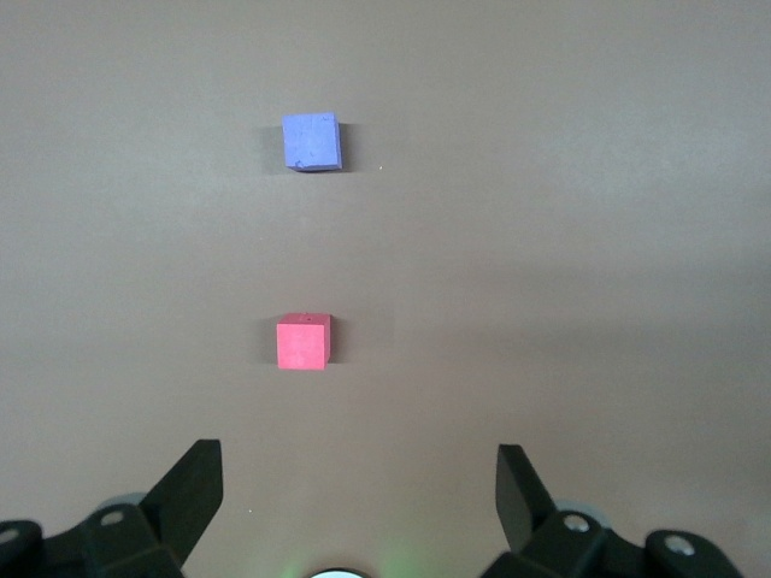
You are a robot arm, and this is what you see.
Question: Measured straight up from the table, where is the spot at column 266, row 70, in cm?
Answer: 0.0 cm

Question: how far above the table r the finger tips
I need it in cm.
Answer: 47.4 cm

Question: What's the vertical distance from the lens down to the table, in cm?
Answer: 62.5 cm

